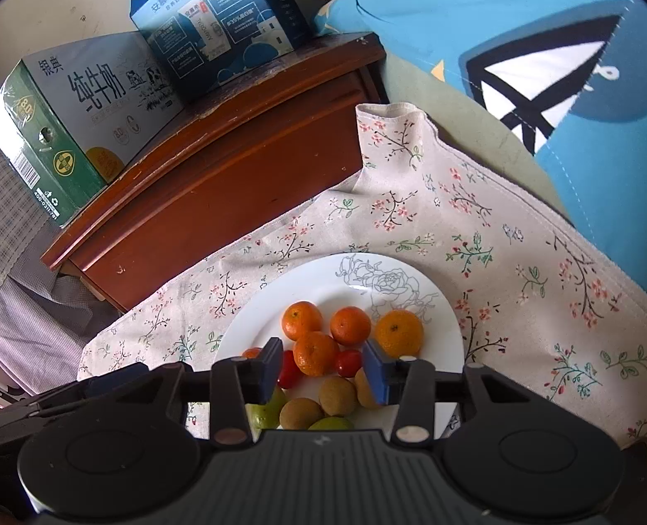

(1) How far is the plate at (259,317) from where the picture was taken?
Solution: About 27.8 cm
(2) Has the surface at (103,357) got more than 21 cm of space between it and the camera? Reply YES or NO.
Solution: YES
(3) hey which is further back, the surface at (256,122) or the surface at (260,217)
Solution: The surface at (260,217)
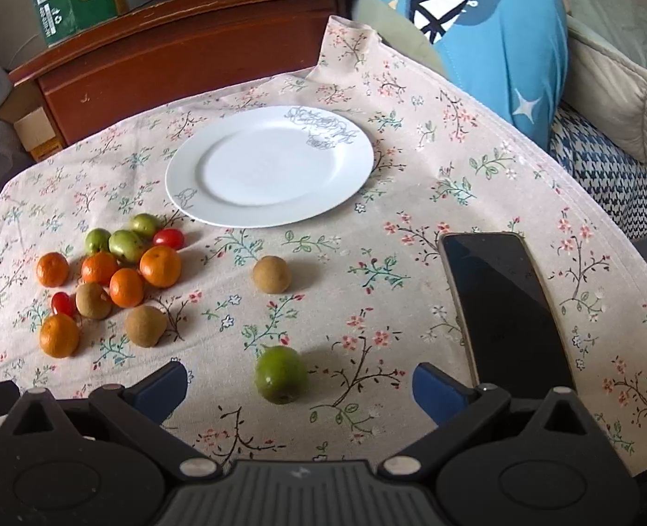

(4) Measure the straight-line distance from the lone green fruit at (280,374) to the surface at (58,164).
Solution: About 46.6 cm
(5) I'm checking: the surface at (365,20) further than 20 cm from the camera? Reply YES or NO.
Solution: YES
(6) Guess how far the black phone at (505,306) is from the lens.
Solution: About 21.9 cm
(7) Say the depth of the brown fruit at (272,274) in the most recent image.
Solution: About 22.7 cm
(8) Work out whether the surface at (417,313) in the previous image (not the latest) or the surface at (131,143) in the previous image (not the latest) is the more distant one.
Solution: The surface at (131,143) in the previous image (not the latest)
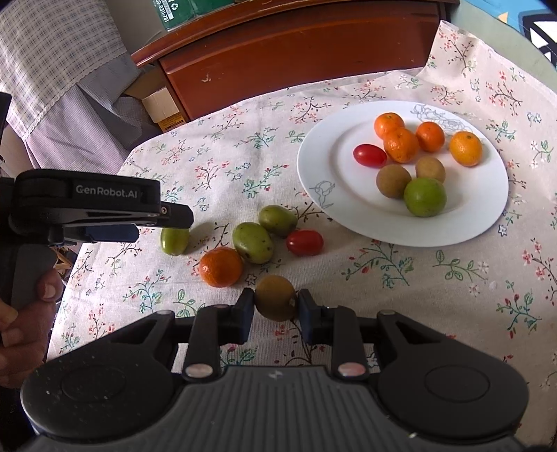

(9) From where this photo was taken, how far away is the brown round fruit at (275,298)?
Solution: About 13.3 cm
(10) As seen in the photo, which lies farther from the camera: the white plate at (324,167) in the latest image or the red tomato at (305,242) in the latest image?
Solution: The white plate
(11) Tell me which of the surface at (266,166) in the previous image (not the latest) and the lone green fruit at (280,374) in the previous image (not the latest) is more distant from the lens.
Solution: The surface at (266,166) in the previous image (not the latest)
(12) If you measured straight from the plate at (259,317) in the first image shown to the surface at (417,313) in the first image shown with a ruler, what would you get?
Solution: About 14.2 cm
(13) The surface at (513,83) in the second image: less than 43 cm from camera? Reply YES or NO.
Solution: YES
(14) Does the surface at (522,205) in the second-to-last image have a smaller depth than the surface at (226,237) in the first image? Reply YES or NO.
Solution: YES
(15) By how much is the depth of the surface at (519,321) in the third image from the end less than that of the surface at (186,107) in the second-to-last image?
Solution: 23.7 cm
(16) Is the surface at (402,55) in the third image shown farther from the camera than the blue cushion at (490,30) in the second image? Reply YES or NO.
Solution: YES
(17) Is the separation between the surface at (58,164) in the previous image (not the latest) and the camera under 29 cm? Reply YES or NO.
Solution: NO
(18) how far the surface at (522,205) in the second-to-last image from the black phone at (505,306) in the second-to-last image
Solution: About 9.0 cm
